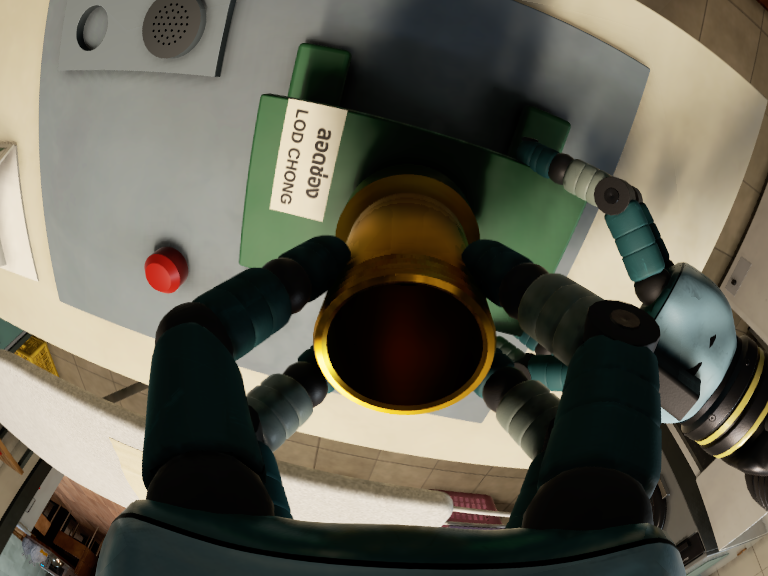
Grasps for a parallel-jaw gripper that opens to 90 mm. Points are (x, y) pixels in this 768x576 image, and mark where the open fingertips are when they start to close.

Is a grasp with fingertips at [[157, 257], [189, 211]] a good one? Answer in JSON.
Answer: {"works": false, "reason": "finger_hits_object"}

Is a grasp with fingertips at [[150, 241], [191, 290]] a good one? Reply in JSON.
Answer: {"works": true}

